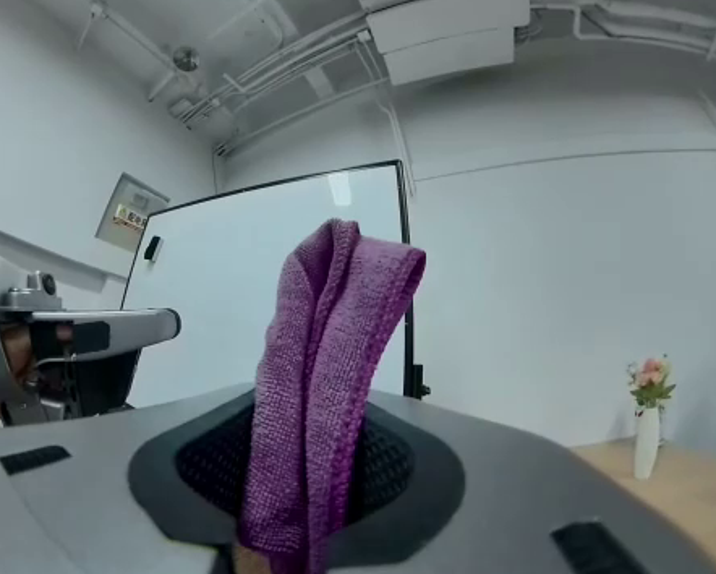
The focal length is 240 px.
In terms of distance to the camera, between point (86,354) and the whole board seen at (271,273) the larger belongs to the whole board seen at (271,273).
The difference in camera distance, point (475,81) minus point (502,182), is 222 mm.
From the viewpoint of this photo, point (392,162) is 726 mm away.
From the camera's viewpoint, the closer of point (166,70) and point (396,359) is point (396,359).
The range from the camera to point (397,304) is 100 mm.
Taking depth into account, the whole board seen at (271,273) and point (397,304) are 682 mm apart.
